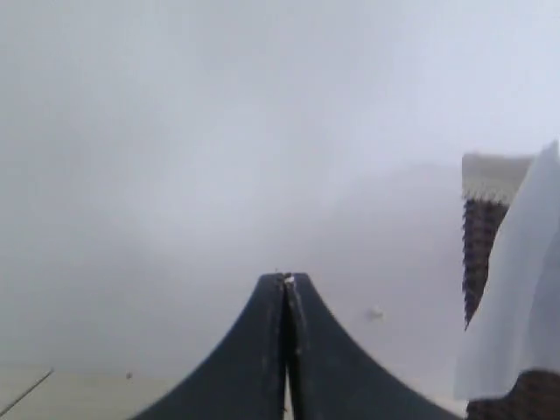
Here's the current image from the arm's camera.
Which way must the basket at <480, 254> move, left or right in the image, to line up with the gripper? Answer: left
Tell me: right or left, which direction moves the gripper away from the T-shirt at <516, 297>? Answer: left
